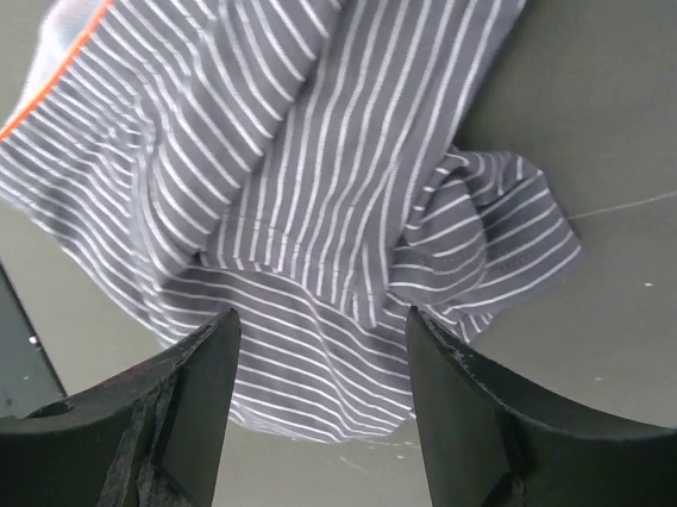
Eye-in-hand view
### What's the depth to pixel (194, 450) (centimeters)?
Around 9.7 cm.

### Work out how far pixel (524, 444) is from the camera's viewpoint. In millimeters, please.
62 mm or so.

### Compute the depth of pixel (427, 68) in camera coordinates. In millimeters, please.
135 mm.

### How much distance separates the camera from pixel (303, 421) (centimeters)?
That's 21.5 cm.

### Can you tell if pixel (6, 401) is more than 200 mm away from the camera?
Yes

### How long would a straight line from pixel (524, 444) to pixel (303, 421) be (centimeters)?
Estimated: 16.6 cm.

